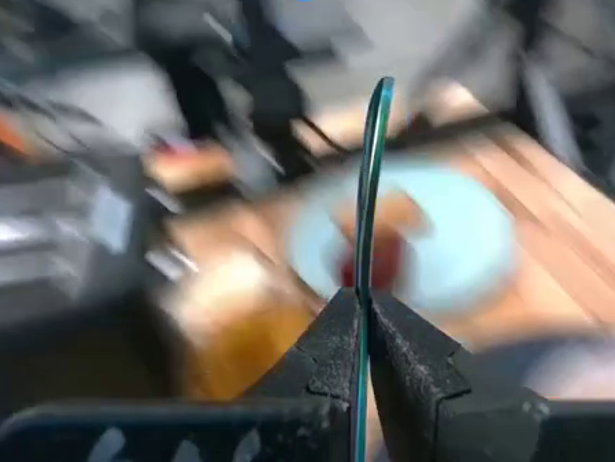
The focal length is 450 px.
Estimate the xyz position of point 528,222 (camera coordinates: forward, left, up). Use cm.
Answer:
(53.3, -27.1, 1.0)

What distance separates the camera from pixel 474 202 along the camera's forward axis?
560 mm

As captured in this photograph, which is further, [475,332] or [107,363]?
[475,332]

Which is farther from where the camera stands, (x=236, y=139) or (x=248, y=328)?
(x=236, y=139)

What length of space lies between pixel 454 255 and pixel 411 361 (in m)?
0.464

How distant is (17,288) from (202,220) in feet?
1.046

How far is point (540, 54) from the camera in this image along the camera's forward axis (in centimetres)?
59.6

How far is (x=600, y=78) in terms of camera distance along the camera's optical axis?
732 millimetres

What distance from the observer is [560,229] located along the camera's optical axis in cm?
51.6

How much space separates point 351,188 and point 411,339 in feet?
1.817

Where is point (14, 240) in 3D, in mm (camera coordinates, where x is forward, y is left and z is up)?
(379, 246, -8)

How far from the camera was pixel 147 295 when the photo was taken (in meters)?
0.337

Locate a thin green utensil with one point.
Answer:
(370, 185)

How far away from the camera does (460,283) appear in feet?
1.547

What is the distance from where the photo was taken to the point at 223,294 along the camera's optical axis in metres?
0.336

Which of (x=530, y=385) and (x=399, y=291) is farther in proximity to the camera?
(x=399, y=291)

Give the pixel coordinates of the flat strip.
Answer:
(362, 284)

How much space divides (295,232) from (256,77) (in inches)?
7.73

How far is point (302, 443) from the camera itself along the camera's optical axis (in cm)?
3.5
